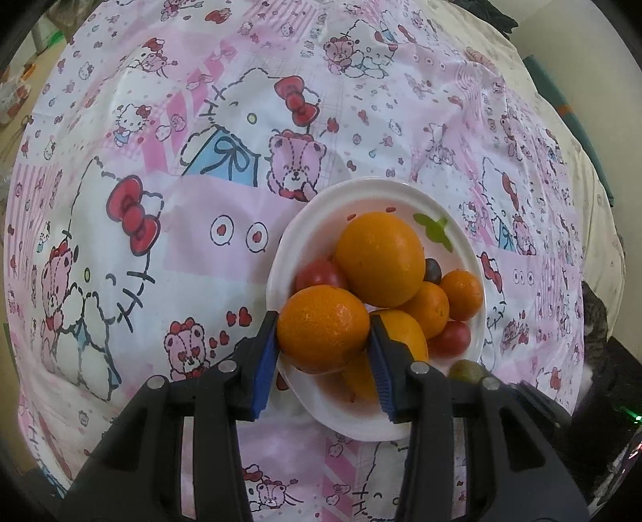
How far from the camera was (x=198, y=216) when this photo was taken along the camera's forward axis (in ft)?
0.43

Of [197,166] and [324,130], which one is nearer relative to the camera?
[197,166]

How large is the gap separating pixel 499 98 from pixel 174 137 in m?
0.51

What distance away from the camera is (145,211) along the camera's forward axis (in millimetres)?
118

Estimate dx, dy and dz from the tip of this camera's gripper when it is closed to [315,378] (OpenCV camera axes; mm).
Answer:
(-4, 39, 8)

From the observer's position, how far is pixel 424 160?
0.712ft

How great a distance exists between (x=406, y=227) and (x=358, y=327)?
0.256ft

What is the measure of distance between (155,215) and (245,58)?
0.18 metres

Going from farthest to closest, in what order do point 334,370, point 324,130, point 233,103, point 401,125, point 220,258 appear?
point 401,125 → point 324,130 → point 233,103 → point 220,258 → point 334,370

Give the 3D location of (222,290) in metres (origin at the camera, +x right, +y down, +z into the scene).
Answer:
(-0.057, 0.018, 0.131)

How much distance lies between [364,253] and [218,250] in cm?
8.4

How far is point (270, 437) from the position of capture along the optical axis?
127 mm

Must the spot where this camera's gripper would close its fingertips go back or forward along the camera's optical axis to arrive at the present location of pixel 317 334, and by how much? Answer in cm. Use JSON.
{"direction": "back", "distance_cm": 3.6}

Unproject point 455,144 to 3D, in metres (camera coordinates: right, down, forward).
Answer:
(0.169, -0.144, 0.258)

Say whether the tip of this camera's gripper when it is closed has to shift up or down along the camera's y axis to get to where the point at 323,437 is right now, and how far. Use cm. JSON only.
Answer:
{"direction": "down", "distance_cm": 9.3}

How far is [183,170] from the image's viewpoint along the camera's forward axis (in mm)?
133

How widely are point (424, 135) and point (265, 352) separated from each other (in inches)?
9.44

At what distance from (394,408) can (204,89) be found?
0.23 m

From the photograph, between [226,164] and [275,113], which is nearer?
[226,164]

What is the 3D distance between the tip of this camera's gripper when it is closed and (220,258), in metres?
0.07

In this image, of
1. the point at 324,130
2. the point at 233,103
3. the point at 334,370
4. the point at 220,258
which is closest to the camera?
the point at 334,370

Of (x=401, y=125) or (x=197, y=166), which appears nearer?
(x=197, y=166)

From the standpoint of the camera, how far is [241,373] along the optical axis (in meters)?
0.07

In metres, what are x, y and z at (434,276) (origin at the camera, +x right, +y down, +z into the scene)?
(0.093, 0.015, 0.191)

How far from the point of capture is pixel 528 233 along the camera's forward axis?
26.8cm

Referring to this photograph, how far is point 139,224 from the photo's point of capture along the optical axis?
114 millimetres

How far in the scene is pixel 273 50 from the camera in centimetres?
19.0
